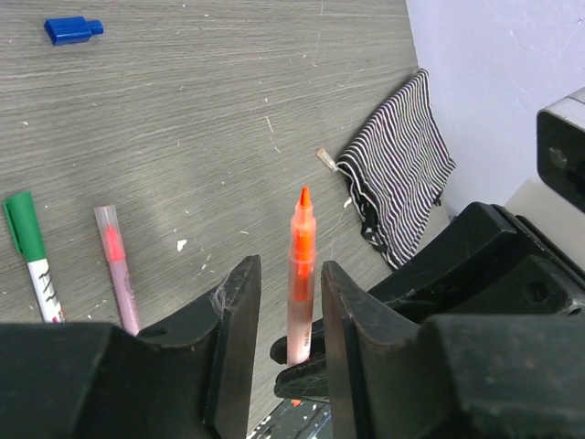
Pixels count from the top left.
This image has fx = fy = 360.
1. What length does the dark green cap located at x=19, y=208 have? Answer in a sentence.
From one end to the other, the dark green cap located at x=19, y=208 is roughly 40 millimetres.
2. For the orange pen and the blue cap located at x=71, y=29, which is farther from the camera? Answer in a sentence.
Of the orange pen and the blue cap located at x=71, y=29, the one farther from the camera is the blue cap.
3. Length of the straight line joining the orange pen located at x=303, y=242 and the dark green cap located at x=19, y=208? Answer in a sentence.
Measured point to point, the orange pen located at x=303, y=242 and the dark green cap located at x=19, y=208 are 188 millimetres apart.
